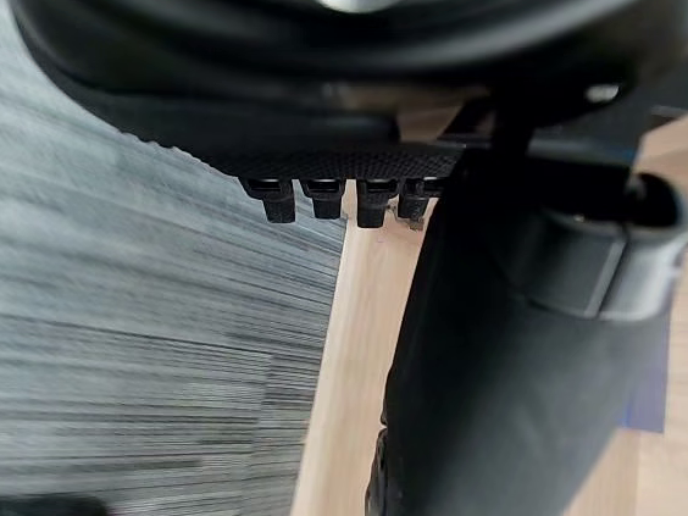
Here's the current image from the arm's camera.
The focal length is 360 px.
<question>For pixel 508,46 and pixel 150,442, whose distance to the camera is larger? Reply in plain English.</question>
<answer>Between pixel 150,442 and pixel 508,46, the one that lies farther from the camera is pixel 150,442.</answer>
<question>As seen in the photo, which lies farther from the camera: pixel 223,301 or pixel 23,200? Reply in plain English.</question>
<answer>Out of pixel 223,301 and pixel 23,200, the one further from the camera is pixel 223,301.</answer>
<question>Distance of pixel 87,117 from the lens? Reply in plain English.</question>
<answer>The camera depth at pixel 87,117 is 20.9 inches.</answer>
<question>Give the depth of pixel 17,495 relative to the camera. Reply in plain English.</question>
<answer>By my estimate, pixel 17,495 is 17.6 inches from the camera.</answer>
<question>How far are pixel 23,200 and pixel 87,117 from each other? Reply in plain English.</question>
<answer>Measured point to point, pixel 23,200 and pixel 87,117 are 5.7 inches apart.</answer>
